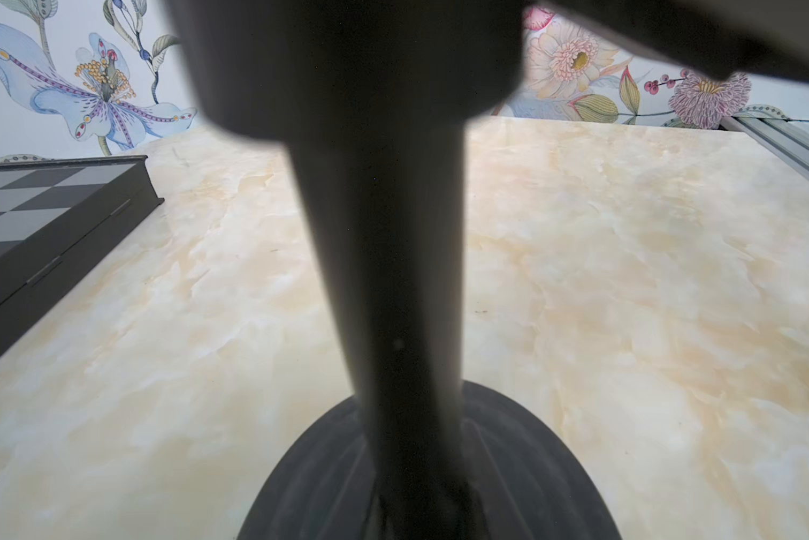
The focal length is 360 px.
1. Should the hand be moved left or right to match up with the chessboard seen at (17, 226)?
My answer: left.
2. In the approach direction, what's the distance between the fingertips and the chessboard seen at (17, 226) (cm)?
It's 12.3 cm.
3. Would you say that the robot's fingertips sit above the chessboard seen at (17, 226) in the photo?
No.
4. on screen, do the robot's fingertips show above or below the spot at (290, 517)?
The robot's fingertips appear above the spot at (290, 517) in the photo.
